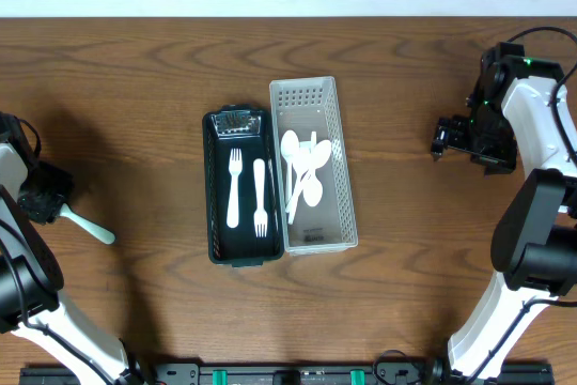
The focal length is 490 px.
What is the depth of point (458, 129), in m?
0.812
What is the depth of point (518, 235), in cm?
50.9
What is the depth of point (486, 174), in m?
0.872
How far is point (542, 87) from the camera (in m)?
0.605
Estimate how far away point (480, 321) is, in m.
0.622
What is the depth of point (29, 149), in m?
0.720
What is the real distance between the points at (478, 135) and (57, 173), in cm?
70.5
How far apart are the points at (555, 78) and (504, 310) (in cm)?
29.9
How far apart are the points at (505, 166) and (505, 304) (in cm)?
31.5
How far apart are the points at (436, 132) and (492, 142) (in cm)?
9.9
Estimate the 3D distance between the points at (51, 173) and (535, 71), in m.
0.766
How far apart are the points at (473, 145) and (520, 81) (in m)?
0.184
